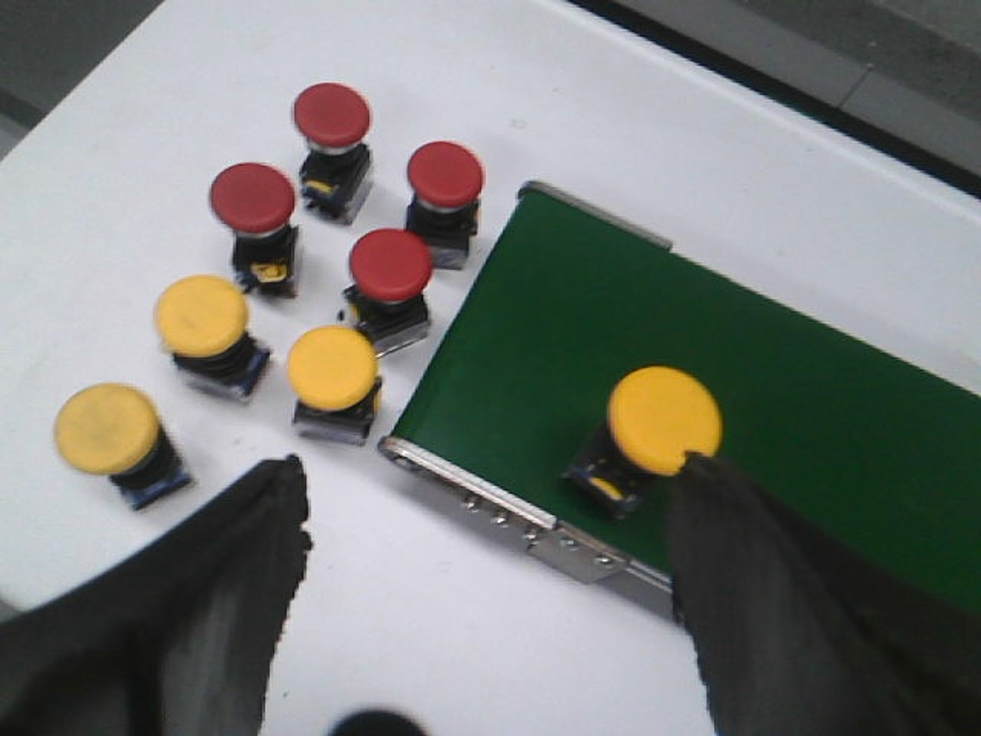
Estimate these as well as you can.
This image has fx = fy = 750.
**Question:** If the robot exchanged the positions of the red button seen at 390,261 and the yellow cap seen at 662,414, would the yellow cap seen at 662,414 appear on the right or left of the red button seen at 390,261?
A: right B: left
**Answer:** B

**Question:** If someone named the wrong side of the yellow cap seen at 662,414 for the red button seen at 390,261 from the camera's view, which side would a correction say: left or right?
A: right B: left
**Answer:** B

